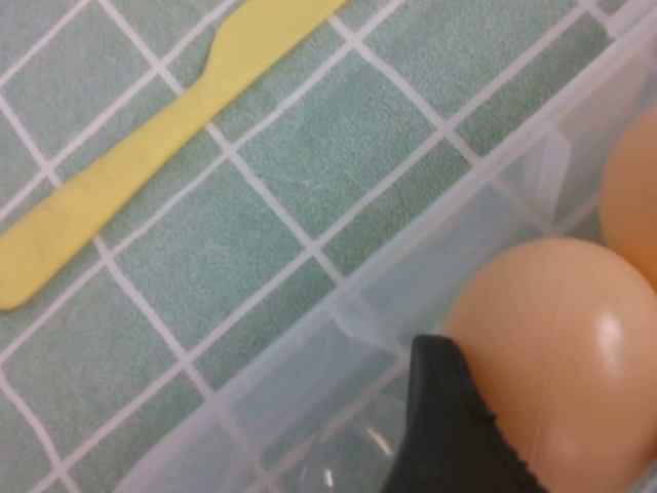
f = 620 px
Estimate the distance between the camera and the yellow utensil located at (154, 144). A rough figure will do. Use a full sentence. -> From where the picture was taken, the yellow utensil located at (154, 144) is about 18cm away.
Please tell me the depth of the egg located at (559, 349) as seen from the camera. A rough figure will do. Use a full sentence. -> In this image, the depth of the egg located at (559, 349) is roughly 10cm.
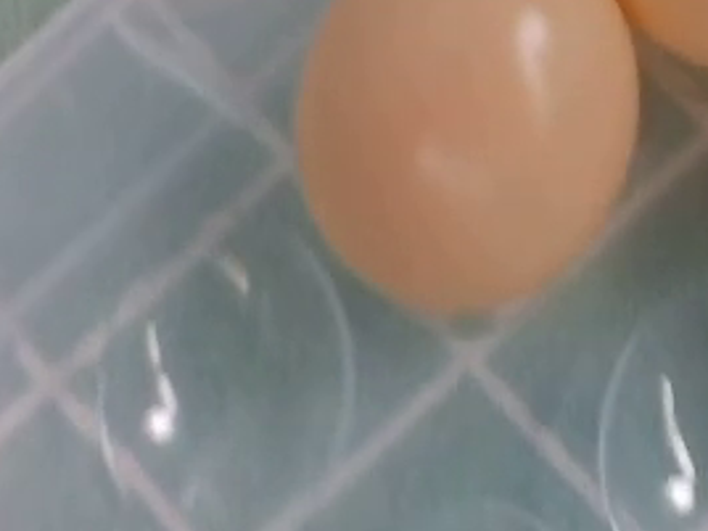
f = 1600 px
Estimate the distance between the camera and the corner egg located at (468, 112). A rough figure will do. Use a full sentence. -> From where the picture was taken, the corner egg located at (468, 112) is about 18cm away.
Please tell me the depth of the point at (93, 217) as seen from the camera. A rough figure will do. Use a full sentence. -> In this image, the depth of the point at (93, 217) is roughly 24cm.
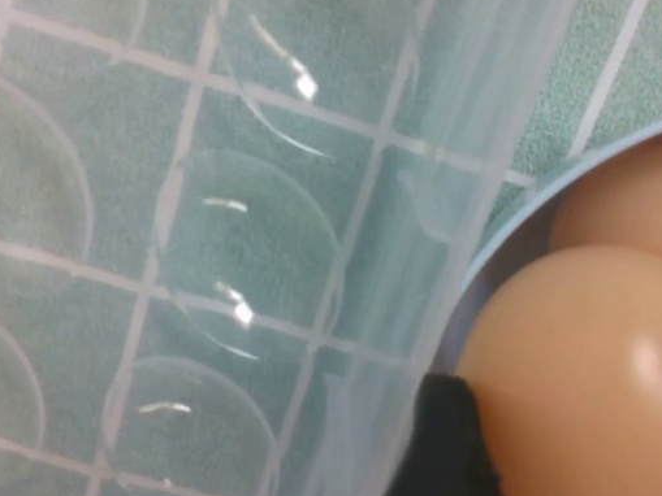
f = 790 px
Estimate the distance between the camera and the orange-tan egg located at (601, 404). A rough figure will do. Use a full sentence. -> From where the picture was taken, the orange-tan egg located at (601, 404) is about 10cm away.
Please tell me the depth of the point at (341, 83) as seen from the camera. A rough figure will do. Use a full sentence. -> In this image, the depth of the point at (341, 83) is roughly 17cm.
